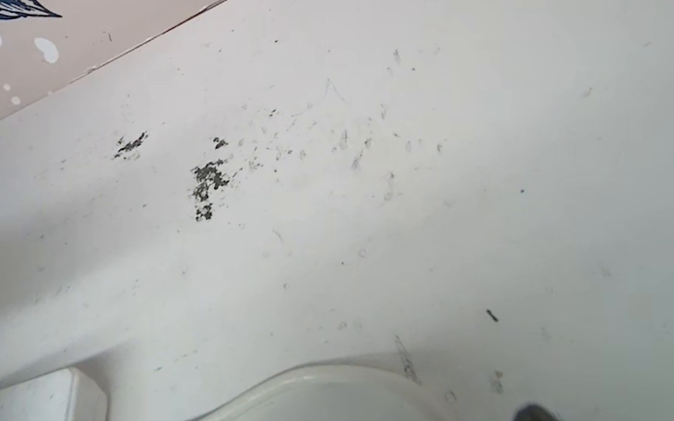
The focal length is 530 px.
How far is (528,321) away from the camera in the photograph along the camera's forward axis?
234 mm

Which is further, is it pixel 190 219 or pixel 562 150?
pixel 190 219

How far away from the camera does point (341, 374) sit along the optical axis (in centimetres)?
23.6

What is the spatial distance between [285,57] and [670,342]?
275mm

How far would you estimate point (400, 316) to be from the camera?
0.814ft

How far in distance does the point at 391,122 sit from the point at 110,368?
0.198 m

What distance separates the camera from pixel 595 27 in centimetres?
32.0

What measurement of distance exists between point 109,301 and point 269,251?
97mm

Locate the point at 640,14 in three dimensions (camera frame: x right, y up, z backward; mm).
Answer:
(164, 103, -316)

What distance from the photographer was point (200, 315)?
0.898 ft

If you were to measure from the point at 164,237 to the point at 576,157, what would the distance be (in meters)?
0.222

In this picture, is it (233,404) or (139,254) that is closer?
(233,404)

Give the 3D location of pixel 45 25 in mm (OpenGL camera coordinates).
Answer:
(-288, 169, -471)

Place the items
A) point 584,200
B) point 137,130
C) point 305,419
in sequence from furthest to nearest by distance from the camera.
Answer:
point 137,130, point 584,200, point 305,419

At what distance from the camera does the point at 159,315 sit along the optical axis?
0.919 feet

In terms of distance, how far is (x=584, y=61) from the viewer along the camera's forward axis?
12.11 inches

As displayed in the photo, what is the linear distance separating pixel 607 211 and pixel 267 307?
0.508 ft

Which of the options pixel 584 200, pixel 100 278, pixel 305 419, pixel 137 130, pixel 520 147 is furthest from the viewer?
pixel 137 130

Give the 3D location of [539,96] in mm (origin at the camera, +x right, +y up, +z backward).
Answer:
(104, 59, -301)

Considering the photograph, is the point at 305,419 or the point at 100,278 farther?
the point at 100,278

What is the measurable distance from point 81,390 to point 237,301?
8.1 centimetres

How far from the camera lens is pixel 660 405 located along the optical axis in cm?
20.8

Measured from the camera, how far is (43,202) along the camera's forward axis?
0.368 m
